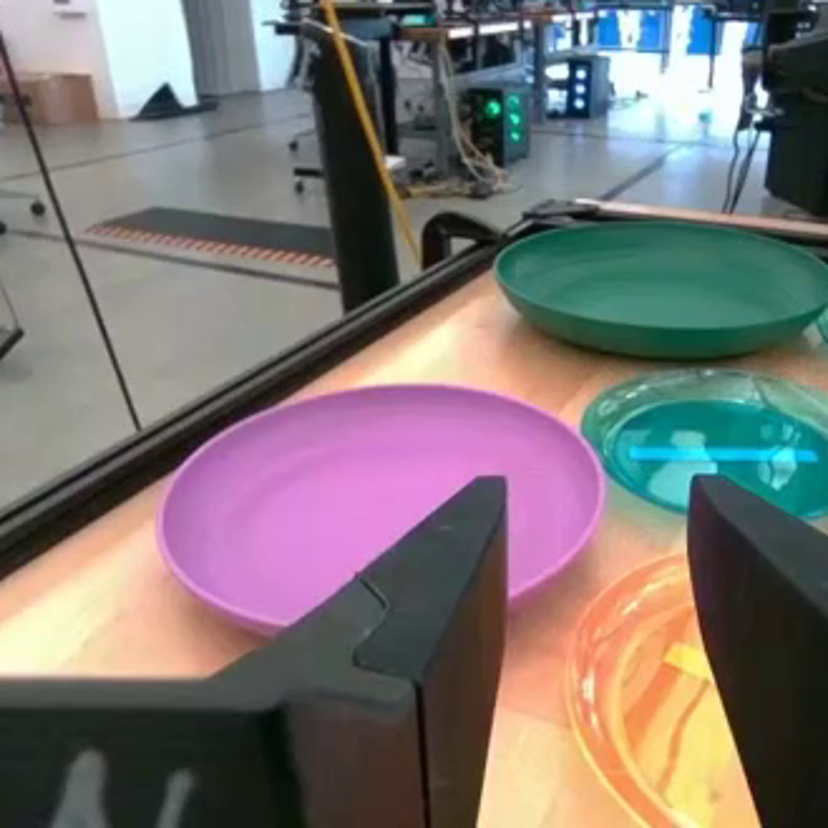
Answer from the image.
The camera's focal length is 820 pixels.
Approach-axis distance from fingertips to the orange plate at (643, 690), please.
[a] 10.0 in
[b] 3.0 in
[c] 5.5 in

c

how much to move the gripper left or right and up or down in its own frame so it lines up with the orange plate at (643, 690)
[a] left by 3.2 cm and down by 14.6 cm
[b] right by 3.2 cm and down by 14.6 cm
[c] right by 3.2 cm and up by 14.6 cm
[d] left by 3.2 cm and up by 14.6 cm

b

